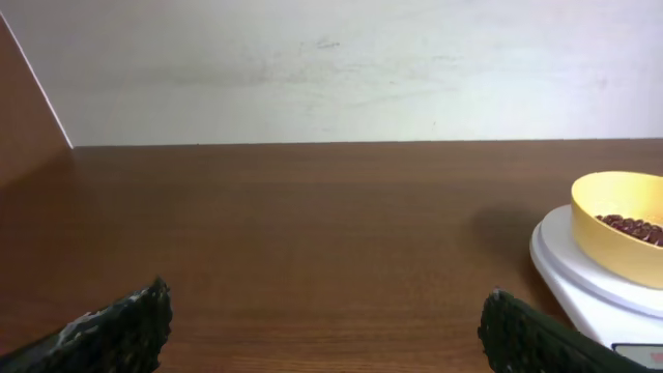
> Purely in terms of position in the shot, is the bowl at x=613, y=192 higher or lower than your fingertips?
The bowl at x=613, y=192 is higher in the shot.
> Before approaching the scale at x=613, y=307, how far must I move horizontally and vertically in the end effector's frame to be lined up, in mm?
You'd move 222 mm right and 127 mm down.
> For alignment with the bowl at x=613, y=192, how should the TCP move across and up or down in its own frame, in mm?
You'd move 272 mm right and 73 mm down.
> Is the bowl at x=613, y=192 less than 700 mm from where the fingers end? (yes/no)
yes
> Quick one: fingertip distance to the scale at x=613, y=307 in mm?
Close to 284 mm.
